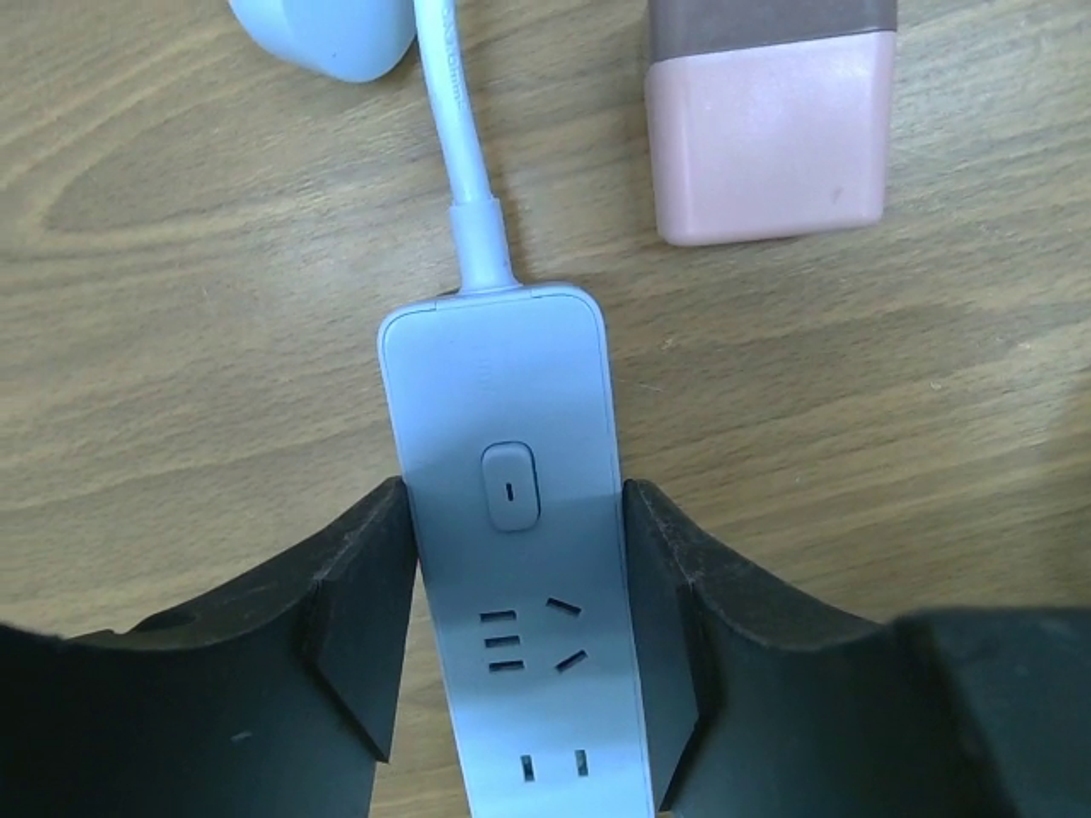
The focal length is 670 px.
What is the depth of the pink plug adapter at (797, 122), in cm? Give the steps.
True size ≈ 4.1 cm
Opposite edges: (648, 122), (888, 122)
Size in the image = 888 − 648 = 240 px
Distance from the camera = focal length × true size / size in the image = 670 × 4.1 / 240 = 11.4 cm
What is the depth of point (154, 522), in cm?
17.5
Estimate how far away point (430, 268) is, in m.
0.151
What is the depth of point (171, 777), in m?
0.056
